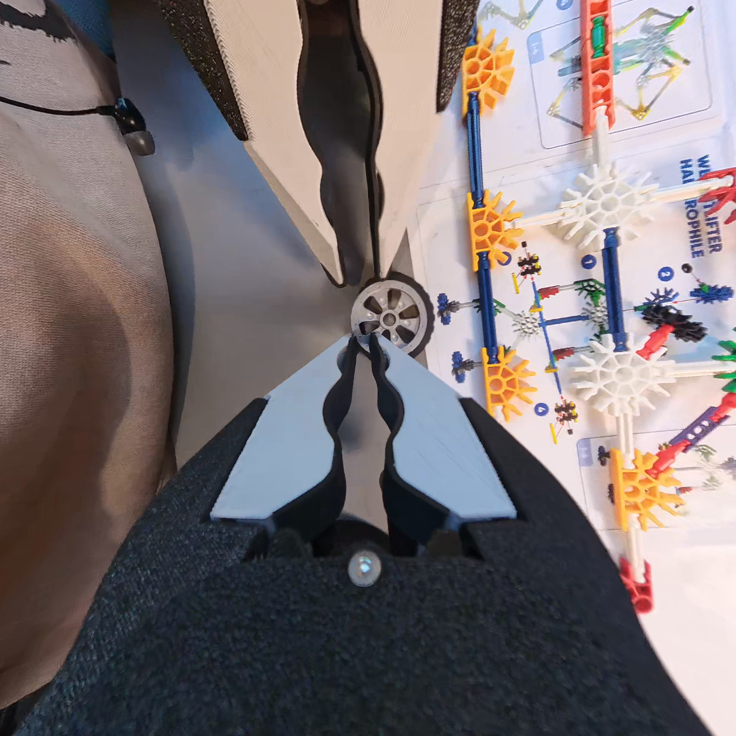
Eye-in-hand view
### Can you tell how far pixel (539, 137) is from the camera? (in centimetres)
14.8 centimetres or so.

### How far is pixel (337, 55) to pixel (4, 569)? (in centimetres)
Around 29.6 centimetres.

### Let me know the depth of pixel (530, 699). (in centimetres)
Looks like 3.9 centimetres.

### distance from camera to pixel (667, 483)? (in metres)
Roughly 0.136 metres from the viewpoint.

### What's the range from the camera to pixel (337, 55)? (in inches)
I'd estimate 6.4 inches.

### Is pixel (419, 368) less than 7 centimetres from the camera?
No.

